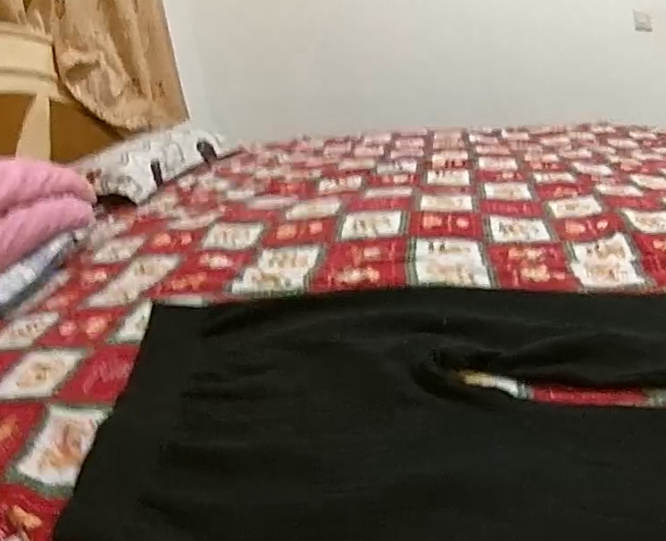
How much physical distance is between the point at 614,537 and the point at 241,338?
1.093 feet

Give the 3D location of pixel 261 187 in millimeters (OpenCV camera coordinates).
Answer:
(-139, -168, 1067)

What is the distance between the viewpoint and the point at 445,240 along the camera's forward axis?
0.664 m

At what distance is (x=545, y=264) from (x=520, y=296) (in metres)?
0.115

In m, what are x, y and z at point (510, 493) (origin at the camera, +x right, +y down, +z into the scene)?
(0.099, 0.118, 0.269)

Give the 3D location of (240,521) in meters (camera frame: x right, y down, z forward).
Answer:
(-0.051, 0.136, 0.274)

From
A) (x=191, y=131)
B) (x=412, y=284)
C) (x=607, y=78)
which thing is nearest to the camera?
(x=412, y=284)

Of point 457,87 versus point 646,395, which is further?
point 457,87

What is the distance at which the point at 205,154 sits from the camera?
1.449 metres

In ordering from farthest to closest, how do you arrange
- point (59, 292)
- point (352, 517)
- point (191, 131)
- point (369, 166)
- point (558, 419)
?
point (191, 131)
point (369, 166)
point (59, 292)
point (558, 419)
point (352, 517)

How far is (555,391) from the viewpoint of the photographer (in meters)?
0.357

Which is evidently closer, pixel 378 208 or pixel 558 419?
pixel 558 419

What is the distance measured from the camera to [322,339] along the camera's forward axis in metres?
0.434

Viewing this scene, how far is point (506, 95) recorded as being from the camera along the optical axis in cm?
232.3

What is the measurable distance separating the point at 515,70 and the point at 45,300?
7.306 feet

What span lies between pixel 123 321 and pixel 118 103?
4.255 ft

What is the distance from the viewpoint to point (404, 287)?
51.1cm

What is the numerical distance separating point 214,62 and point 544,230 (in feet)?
7.044

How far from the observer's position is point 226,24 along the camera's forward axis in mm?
2366

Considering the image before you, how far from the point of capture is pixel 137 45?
1.687 meters

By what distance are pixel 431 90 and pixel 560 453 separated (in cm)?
229.7

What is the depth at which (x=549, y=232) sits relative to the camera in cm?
68.1

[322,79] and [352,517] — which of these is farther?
[322,79]
